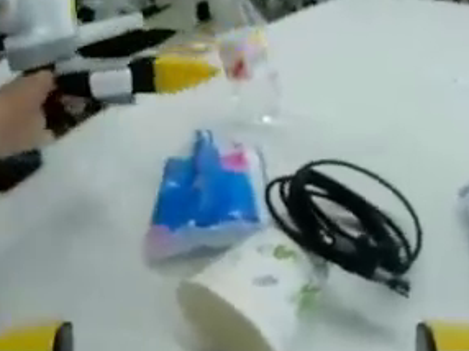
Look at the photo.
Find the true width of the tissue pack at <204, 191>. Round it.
0.10 meters.
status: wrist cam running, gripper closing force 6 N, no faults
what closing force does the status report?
The closing force is reported as 6 N.
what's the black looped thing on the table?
It's a coiled cable.
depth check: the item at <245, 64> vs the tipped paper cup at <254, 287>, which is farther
The item at <245, 64>.
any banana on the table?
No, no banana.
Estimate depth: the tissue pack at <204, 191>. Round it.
0.29 meters.
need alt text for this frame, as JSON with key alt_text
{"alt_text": "A blue plastic pack, a tipped paper cup and a coiled black cable on a white table, with yellow gripper tips at the edges"}
